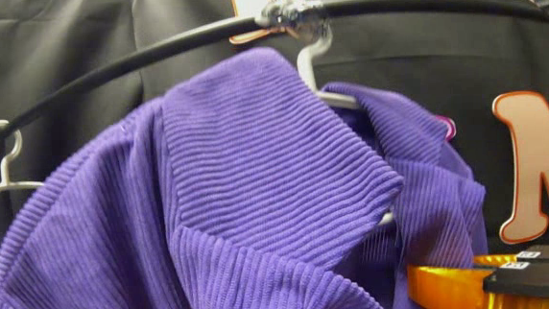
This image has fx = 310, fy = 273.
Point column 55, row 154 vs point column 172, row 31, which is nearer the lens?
point column 55, row 154
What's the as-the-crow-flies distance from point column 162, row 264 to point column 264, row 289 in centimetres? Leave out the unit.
4.4
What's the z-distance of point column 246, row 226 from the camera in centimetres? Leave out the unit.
10.3
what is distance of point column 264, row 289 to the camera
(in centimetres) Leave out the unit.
9.1
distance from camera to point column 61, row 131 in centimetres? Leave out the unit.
49.1
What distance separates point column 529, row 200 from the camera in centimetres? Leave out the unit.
39.1
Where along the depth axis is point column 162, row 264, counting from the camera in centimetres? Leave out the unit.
10.6
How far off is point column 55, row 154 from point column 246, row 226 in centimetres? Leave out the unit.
54.3
